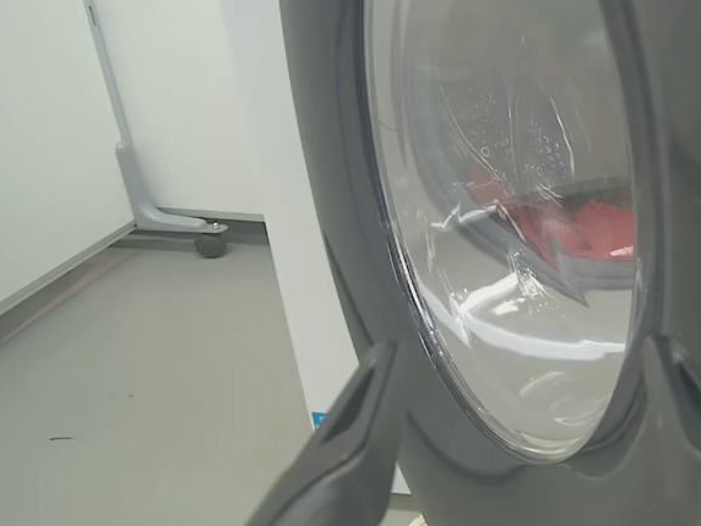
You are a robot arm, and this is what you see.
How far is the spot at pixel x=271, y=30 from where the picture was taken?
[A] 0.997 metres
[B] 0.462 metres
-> [B] 0.462 metres
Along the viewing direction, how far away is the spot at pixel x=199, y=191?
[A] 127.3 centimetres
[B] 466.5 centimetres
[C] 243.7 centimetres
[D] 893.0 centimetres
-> [A] 127.3 centimetres
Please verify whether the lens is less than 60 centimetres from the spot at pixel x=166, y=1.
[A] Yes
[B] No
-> [B] No
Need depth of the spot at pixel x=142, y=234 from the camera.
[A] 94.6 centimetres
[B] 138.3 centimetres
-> [B] 138.3 centimetres
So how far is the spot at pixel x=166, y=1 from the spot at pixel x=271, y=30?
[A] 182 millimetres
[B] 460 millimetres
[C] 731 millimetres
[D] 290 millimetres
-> [C] 731 millimetres
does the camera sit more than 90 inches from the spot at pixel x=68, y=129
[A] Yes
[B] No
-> [B] No
